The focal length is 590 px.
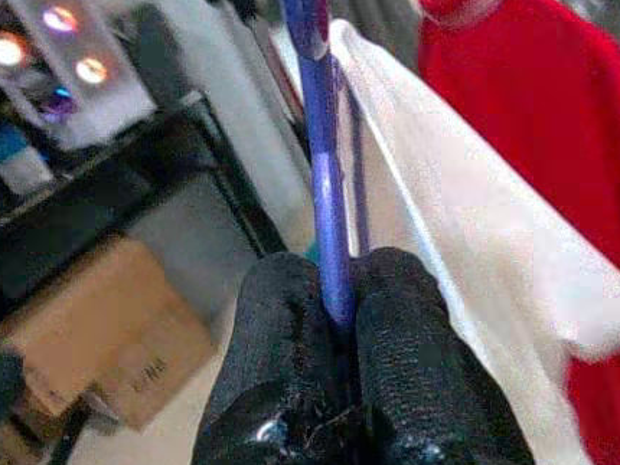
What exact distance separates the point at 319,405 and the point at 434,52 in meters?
0.535

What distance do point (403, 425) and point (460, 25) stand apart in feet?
1.591

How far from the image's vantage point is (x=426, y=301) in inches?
3.08

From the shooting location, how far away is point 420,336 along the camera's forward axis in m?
0.070

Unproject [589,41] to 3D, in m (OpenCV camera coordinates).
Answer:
(0.174, -0.120, 0.360)

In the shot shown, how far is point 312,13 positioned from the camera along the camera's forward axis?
2.80 inches

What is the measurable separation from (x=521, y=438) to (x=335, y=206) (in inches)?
1.49

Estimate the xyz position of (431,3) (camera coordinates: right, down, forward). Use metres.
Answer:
(0.106, -0.200, 0.502)

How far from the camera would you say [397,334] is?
70 millimetres

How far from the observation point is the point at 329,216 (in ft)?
0.272

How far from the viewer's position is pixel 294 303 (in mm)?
78

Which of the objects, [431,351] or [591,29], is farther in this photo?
[591,29]

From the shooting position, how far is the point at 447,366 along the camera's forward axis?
0.218 feet

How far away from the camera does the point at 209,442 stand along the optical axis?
6.2 cm

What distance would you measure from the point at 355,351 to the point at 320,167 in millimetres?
27

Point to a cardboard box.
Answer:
(117, 331)
